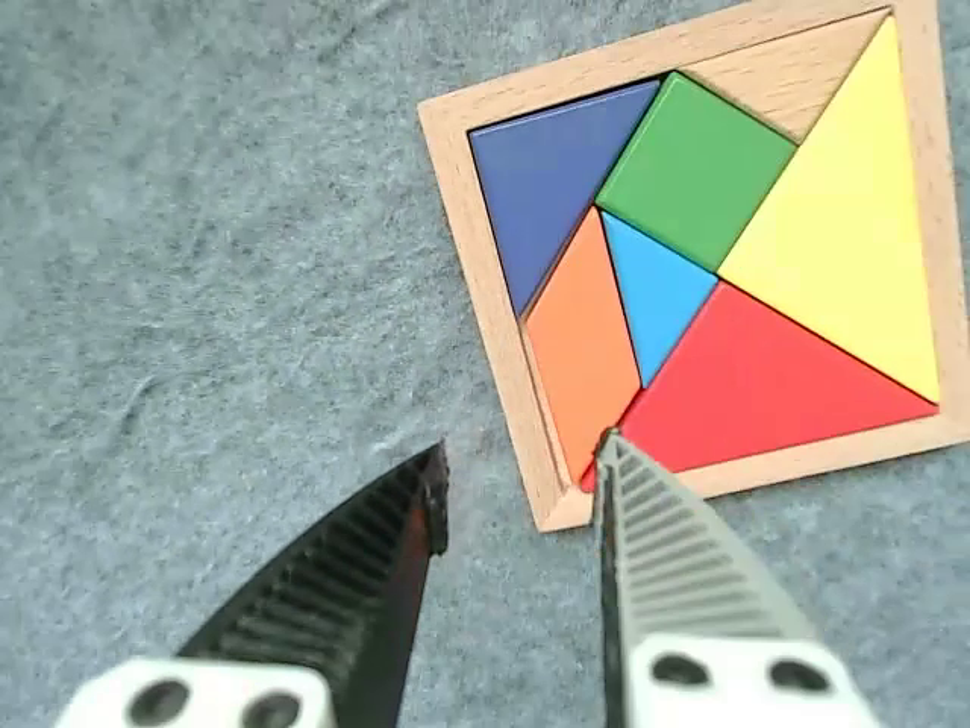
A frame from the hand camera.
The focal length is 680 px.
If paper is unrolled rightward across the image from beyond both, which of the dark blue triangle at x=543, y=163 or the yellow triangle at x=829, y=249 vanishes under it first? the dark blue triangle
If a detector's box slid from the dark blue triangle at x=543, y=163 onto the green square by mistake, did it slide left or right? right
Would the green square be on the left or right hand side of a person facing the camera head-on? left
